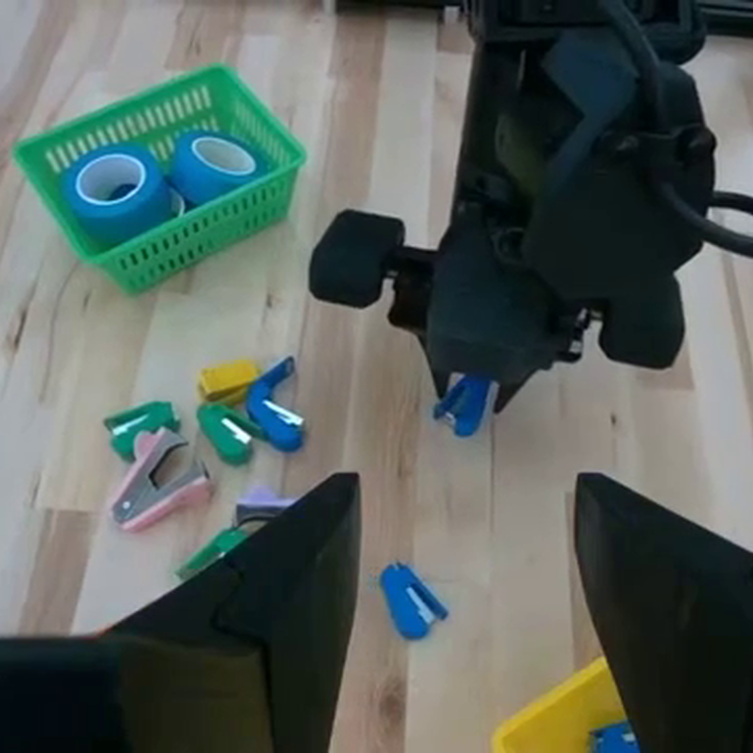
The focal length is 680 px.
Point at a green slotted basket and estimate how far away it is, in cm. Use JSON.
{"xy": [203, 101], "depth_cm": 47.4}
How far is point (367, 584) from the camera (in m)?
0.367
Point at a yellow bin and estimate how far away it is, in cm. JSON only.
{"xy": [576, 710], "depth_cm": 31.1}
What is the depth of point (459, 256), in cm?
29.0
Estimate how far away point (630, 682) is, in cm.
8.6
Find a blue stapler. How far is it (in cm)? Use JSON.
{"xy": [417, 607], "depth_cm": 35.0}
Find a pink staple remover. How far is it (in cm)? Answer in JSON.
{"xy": [143, 500], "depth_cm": 36.8}
